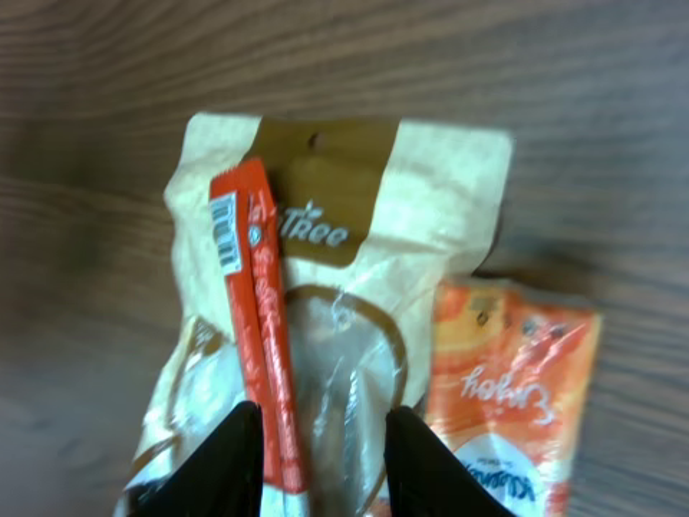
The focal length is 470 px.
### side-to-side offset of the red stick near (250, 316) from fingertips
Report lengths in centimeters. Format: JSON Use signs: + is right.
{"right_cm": -3.1}

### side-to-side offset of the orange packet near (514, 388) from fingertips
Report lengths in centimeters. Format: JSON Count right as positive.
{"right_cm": 5.8}

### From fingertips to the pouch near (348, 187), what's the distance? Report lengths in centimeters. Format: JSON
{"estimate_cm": 10.9}

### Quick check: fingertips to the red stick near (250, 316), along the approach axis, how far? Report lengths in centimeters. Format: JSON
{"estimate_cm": 8.2}

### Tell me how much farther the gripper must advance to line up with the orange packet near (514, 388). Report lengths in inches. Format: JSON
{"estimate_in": 1.7}

